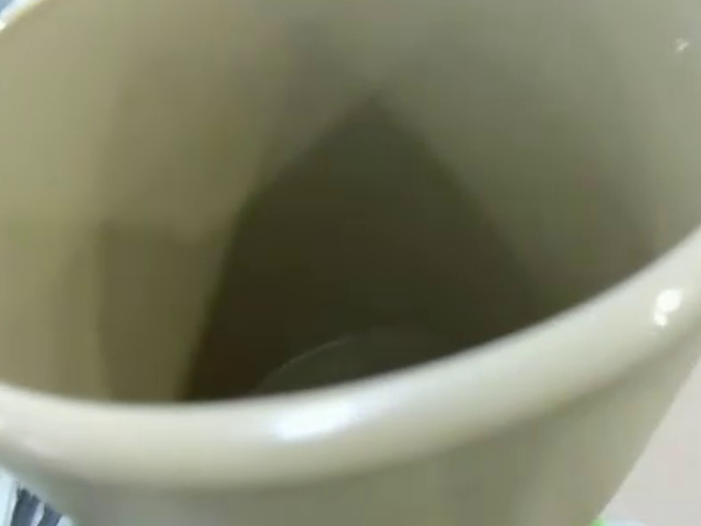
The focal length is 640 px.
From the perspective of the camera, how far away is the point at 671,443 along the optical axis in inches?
15.79

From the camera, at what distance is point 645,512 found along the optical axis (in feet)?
1.225

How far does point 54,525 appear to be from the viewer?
577 mm

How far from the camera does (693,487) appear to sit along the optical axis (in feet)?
1.228
